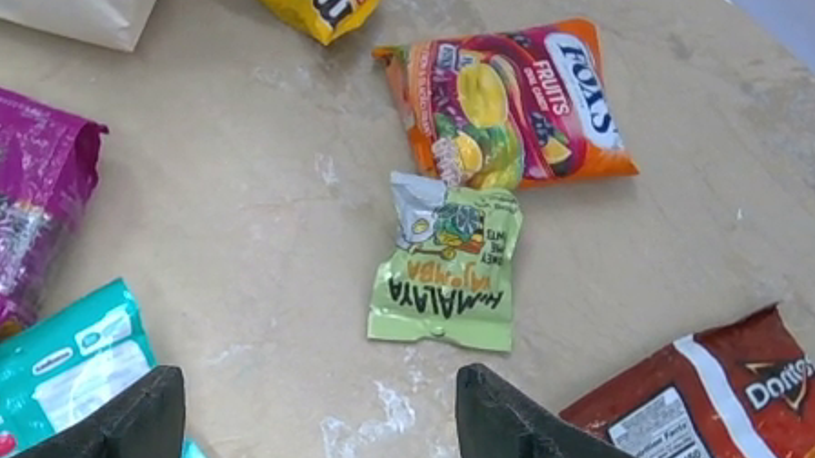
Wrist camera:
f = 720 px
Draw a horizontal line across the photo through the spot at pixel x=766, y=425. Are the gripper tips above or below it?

In the photo, the gripper tips are above the spot at pixel x=766, y=425.

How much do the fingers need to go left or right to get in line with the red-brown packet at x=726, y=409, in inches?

Something like 9.5 in to the right.

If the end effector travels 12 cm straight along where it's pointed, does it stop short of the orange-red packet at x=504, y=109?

yes

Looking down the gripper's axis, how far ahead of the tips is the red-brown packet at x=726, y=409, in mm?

133 mm forward.

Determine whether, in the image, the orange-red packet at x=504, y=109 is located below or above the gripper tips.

The orange-red packet at x=504, y=109 appears above the gripper tips in the image.

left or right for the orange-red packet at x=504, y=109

Right, as far as I can tell.

